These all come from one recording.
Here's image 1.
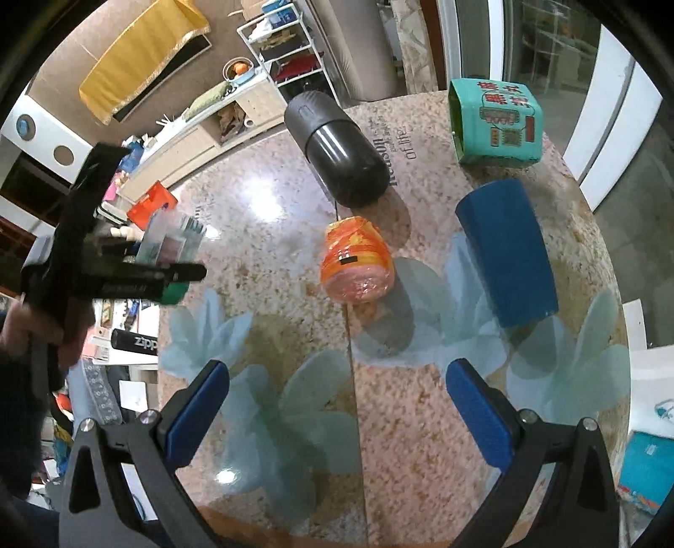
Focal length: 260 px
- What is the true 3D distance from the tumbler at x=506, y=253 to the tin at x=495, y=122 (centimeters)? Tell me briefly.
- About 13.0 cm, straight-line.
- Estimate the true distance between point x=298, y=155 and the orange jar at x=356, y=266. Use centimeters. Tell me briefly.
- About 24.3 cm, straight-line.
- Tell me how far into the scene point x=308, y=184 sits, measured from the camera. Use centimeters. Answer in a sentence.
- I'd say 31.9 cm.
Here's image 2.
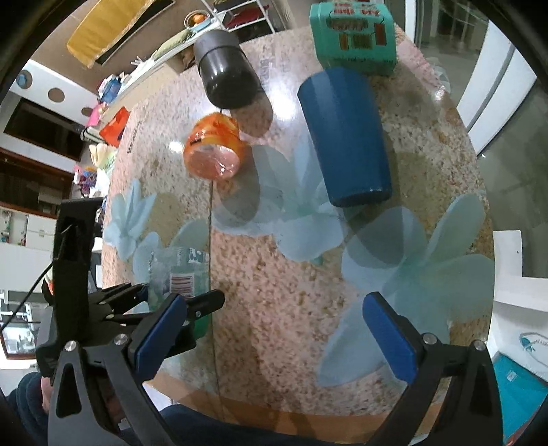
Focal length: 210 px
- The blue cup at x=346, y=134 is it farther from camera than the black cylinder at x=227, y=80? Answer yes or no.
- no
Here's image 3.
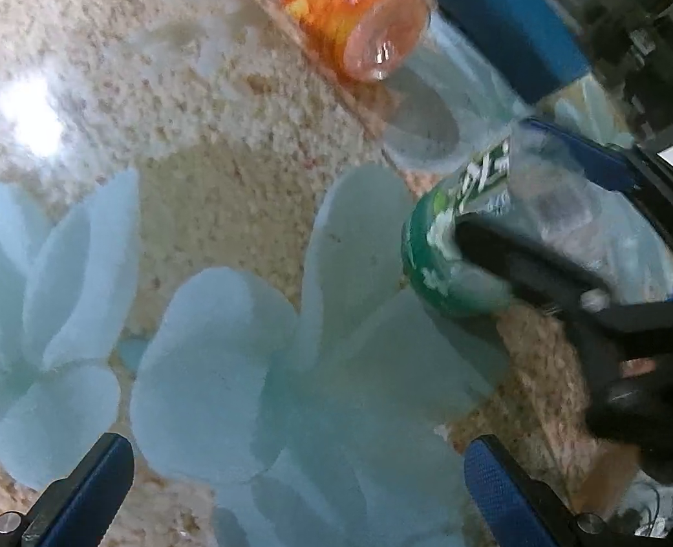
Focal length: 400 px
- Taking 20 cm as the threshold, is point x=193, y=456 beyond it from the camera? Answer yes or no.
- no
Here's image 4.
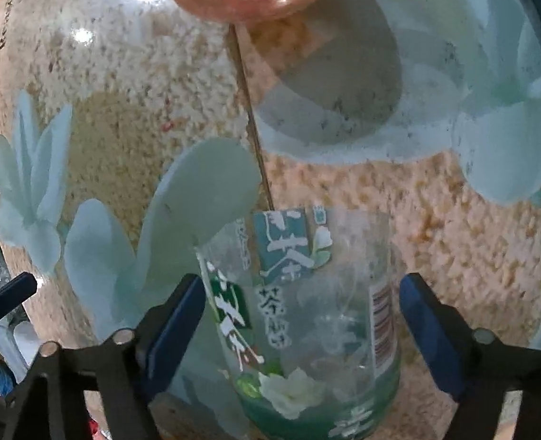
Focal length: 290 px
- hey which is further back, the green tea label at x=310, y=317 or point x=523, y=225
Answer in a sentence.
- It would be point x=523, y=225.
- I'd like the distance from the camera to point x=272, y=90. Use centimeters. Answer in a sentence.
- It's roughly 10.9 cm from the lens.
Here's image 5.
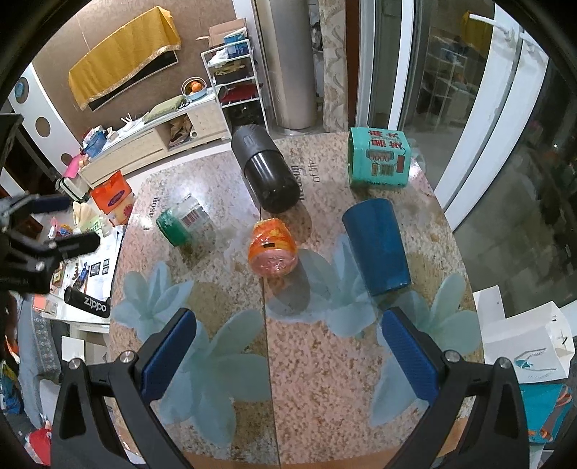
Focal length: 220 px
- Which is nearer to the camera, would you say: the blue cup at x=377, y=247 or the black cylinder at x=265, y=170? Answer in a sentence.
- The blue cup is in front.
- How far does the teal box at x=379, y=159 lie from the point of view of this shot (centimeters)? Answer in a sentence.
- I'd estimate 28.5 cm.
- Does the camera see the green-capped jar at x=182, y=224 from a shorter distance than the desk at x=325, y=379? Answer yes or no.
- no
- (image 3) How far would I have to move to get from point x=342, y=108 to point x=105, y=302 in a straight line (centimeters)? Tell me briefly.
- About 15.2 cm apart.
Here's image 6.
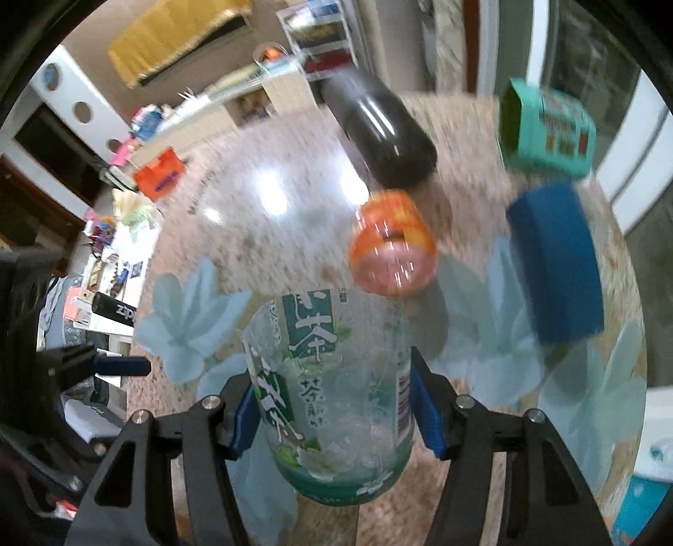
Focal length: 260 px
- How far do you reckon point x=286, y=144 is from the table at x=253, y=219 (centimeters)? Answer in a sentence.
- My estimate is 13.2 cm.
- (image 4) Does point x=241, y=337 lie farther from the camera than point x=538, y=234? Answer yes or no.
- no
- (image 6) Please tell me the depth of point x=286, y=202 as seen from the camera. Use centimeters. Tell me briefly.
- About 28.2 cm from the camera.
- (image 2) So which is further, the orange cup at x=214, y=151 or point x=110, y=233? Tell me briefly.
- Farther: point x=110, y=233
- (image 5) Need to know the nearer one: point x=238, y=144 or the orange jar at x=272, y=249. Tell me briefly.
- The orange jar at x=272, y=249, by the look of it.
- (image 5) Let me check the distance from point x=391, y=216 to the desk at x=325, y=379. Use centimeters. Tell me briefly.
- Roughly 22.4 cm.
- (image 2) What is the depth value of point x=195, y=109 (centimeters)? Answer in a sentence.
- Point x=195, y=109 sits about 28.5 cm away.
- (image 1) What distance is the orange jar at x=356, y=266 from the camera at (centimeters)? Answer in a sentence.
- I'd say 19.6 cm.
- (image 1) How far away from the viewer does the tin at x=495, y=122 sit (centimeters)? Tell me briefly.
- Roughly 17.4 cm.
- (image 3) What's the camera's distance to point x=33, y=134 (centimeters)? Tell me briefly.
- Around 14.9 cm.
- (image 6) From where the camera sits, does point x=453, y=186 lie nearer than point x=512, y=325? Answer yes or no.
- no
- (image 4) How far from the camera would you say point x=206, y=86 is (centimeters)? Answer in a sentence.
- It's about 11.5 cm away.
